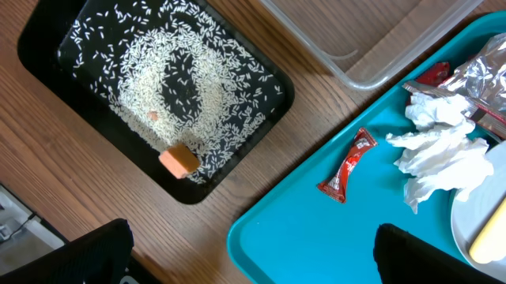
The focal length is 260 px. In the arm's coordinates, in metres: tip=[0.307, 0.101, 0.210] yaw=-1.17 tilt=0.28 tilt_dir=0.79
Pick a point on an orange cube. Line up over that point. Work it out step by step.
Orange cube: pixel (178, 158)
Where the gripper would land: (272, 134)
Error right in the image ≈ -0.104 m
Error up in the image ≈ -0.023 m
Image right, in the arm's axes = (cos(yaw), sin(yaw)) = (cos(-1.17), sin(-1.17)) = (0.390, -0.921)
Image up, in the arm's axes = (-sin(yaw), cos(yaw)) = (0.921, 0.390)
Move = error right * image right + error up * image up = -0.104 * (0.390, -0.921) + (-0.023) * (0.921, 0.390) = (-0.062, 0.087) m
Target = tip + move = (0.307, 0.101) + (-0.062, 0.087) = (0.245, 0.188) m
Distance to move = sqrt((-0.062)^2 + 0.087^2) = 0.107 m
Lined up to begin with (within 0.02 m)? 0.107 >= 0.02, so no
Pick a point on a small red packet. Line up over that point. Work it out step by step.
Small red packet: pixel (333, 188)
Where the gripper would land: (272, 134)
Error right in the image ≈ 0.071 m
Error up in the image ≈ -0.056 m
Image right, in the arm's axes = (cos(yaw), sin(yaw)) = (cos(-1.17), sin(-1.17)) = (0.390, -0.921)
Image up, in the arm's axes = (-sin(yaw), cos(yaw)) = (0.921, 0.390)
Move = error right * image right + error up * image up = 0.071 * (0.390, -0.921) + (-0.056) * (0.921, 0.390) = (-0.024, -0.087) m
Target = tip + move = (0.307, 0.101) + (-0.024, -0.087) = (0.283, 0.014) m
Distance to move = sqrt((-0.024)^2 + (-0.087)^2) = 0.090 m
Lined up to begin with (within 0.02 m)? 0.090 >= 0.02, so no
